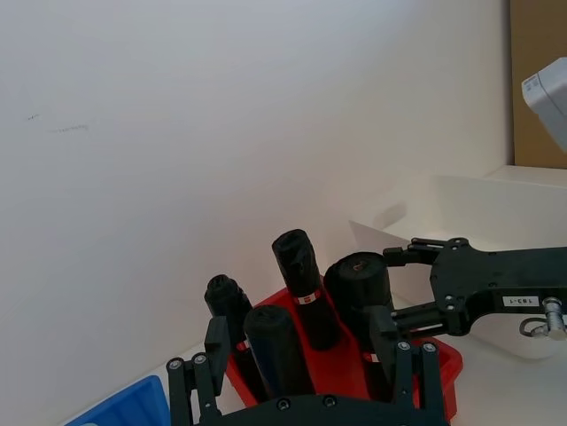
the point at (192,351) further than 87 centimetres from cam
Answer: No
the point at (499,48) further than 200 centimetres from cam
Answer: No
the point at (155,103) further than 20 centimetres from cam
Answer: Yes
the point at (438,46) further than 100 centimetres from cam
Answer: No
